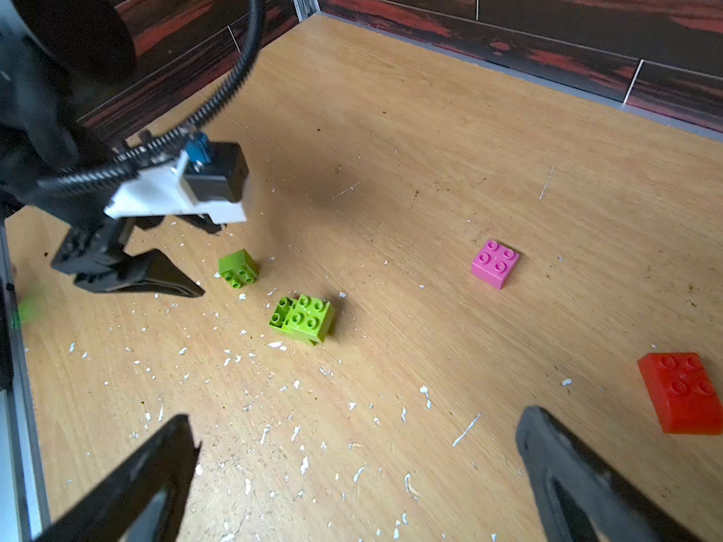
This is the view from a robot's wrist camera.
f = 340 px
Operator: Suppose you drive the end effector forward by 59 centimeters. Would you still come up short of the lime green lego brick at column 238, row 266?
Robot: No.
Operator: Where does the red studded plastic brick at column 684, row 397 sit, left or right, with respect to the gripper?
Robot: Right.
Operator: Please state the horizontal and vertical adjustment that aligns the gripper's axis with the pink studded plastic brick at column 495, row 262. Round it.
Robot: Right 13 centimeters; down 8 centimeters.
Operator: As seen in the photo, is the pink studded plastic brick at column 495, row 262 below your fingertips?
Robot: No.
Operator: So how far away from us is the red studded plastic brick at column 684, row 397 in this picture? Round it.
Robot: 23 centimeters.
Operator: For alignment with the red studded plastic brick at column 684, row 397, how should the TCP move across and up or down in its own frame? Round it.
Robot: Right 23 centimeters; down 11 centimeters.
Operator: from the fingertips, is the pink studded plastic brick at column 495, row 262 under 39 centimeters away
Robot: Yes.
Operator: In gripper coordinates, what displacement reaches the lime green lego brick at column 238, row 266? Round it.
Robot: Left 12 centimeters; down 11 centimeters; forward 26 centimeters.
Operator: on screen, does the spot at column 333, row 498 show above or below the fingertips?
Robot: Below.
